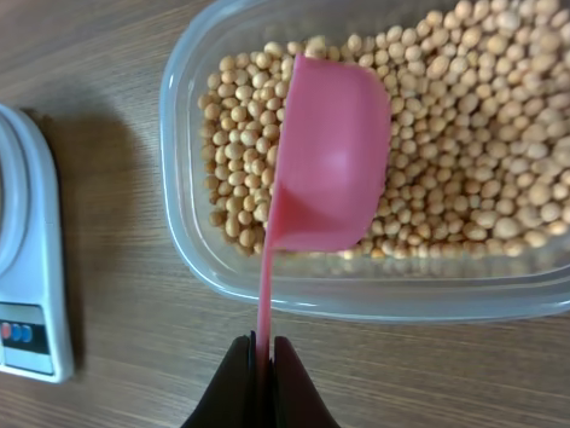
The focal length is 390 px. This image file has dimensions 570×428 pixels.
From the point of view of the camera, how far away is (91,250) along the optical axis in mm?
280

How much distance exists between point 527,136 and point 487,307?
6.3 centimetres

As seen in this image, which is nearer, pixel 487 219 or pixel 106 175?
pixel 487 219

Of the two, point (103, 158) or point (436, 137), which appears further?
point (103, 158)

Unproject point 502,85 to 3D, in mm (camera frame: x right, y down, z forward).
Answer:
(76, -45, 139)

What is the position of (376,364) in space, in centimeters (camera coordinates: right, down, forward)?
(4.5, 7.4, 19.6)

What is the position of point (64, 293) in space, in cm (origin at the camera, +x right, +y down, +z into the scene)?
(-16.5, 5.9, 28.4)

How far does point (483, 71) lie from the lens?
14.1 cm

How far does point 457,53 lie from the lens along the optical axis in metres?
0.14

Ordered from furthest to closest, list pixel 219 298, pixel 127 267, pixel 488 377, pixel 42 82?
pixel 42 82 > pixel 127 267 > pixel 219 298 > pixel 488 377

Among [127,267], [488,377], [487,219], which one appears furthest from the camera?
[127,267]

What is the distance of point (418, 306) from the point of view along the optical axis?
125 mm

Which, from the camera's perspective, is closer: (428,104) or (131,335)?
(428,104)

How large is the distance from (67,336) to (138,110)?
17.5 cm

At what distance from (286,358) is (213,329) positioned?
16.9 cm

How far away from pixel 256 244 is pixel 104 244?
0.17 m

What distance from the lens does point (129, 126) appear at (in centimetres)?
26.2

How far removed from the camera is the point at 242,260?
0.15m

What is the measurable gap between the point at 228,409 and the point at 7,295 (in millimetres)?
311

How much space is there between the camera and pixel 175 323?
249mm

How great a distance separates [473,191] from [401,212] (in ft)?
0.09

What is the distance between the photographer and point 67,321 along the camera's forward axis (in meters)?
0.28

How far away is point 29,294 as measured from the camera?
0.28 m
